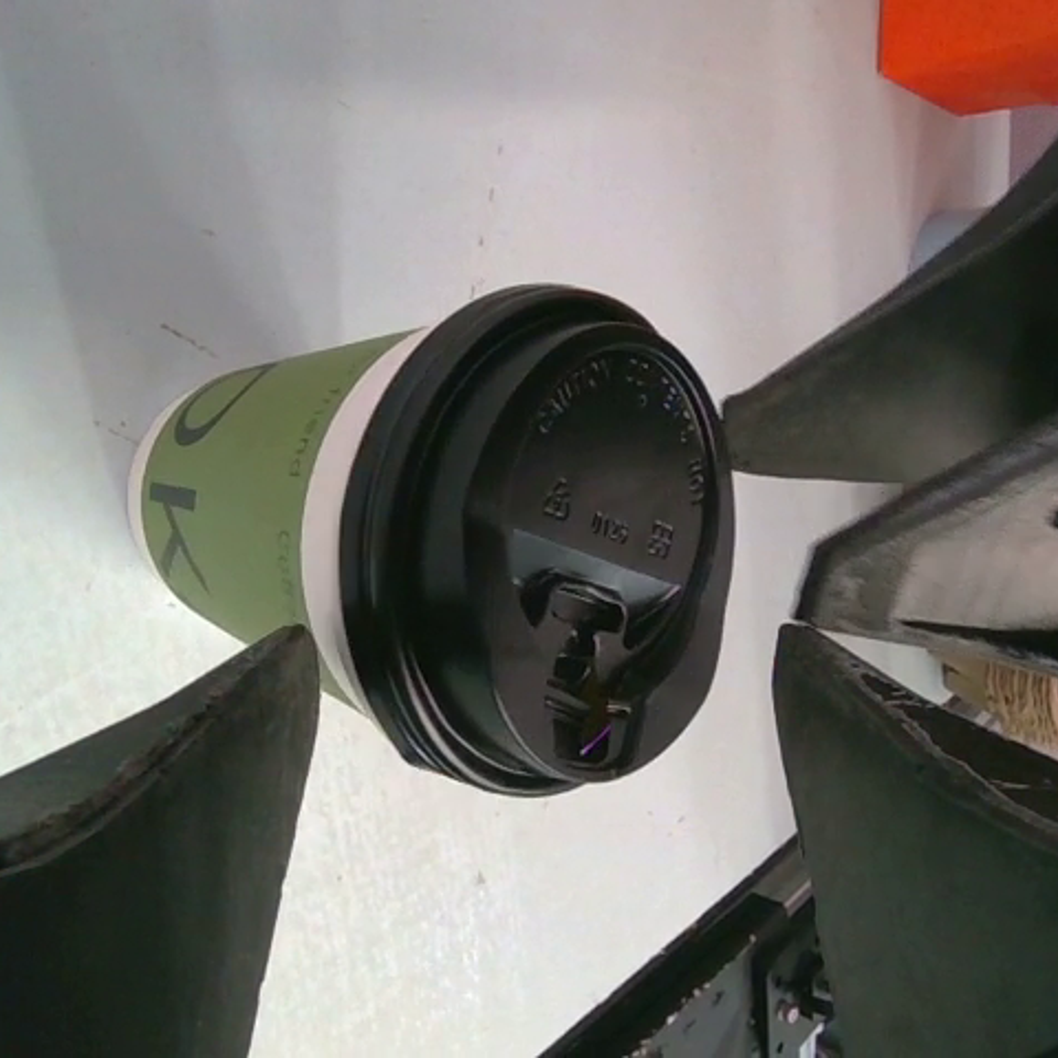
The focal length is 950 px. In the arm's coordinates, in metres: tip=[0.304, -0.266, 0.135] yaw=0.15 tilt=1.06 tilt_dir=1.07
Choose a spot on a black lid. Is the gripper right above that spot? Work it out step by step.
Black lid: at (538, 486)
Going straight down, the gripper lands at: (535, 643)
Error right in the image ≈ 0.004 m
Error up in the image ≈ 0.025 m
Image right, in the arm's axes = (cos(yaw), sin(yaw)) = (cos(0.15), sin(0.15)) = (0.989, 0.149)
Image up, in the arm's axes = (-sin(yaw), cos(yaw)) = (-0.149, 0.989)
Move = error right · image right + error up · image up = 0.004 · (0.989, 0.149) + 0.025 · (-0.149, 0.989) = (0.000, 0.025) m
Goal = tip + move = (0.304, -0.266) + (0.000, 0.025) = (0.304, -0.241) m
Distance to move = √(0.000² + 0.025²) = 0.025 m
Lined up (within 0.02 m)? 0.025 ≥ 0.02, so no
